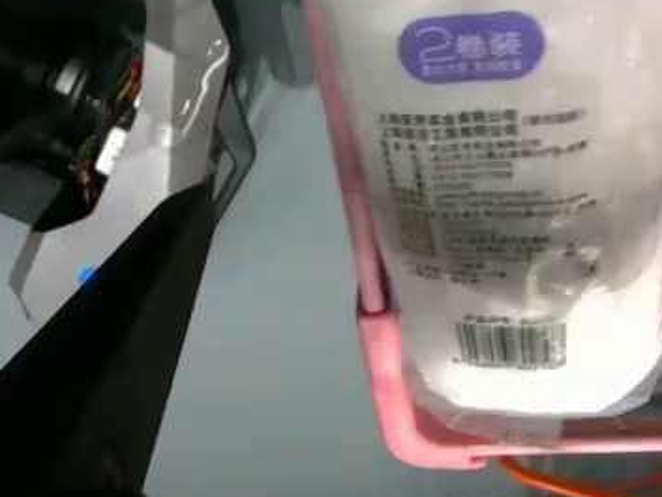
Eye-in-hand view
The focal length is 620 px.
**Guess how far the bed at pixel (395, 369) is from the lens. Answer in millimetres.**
Not in this picture

**The spot at (479, 105) to the spot at (574, 334), how far in millimetres?**
64 mm

**Find the white paper pack. Give the pixel, then the depth in millimetres.**
(514, 171), 121 mm

